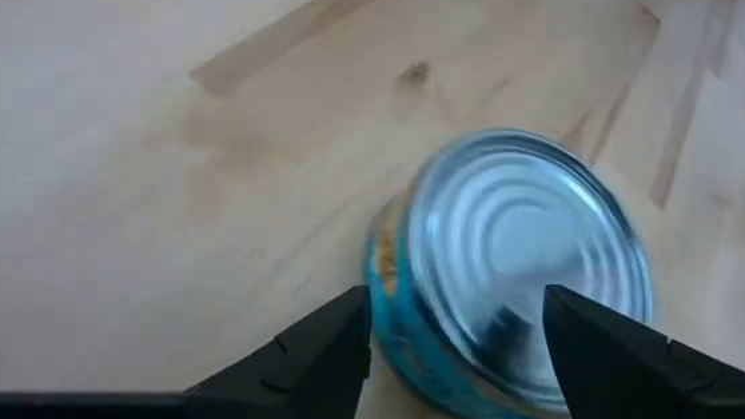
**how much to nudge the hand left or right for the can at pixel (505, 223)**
13 millimeters to the right

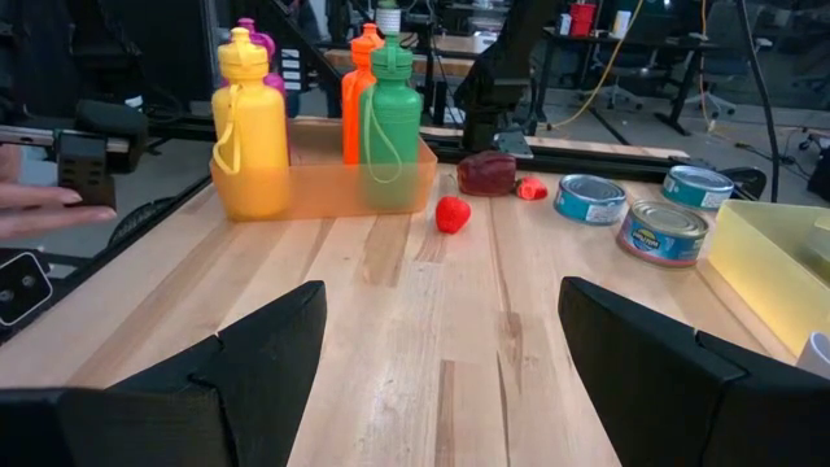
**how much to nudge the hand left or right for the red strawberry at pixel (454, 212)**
35 millimeters to the right

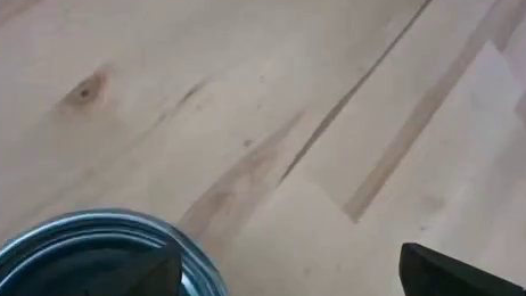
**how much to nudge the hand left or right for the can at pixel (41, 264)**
78 millimeters to the left

